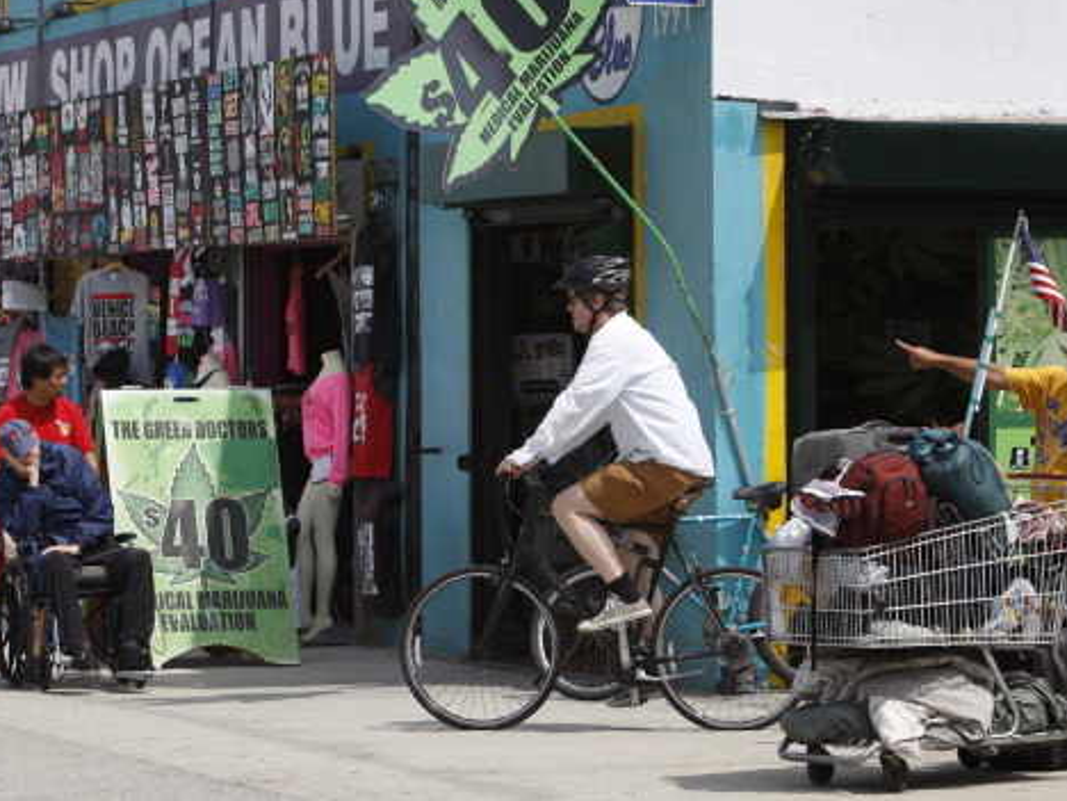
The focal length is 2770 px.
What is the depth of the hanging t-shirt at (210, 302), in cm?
1812.5
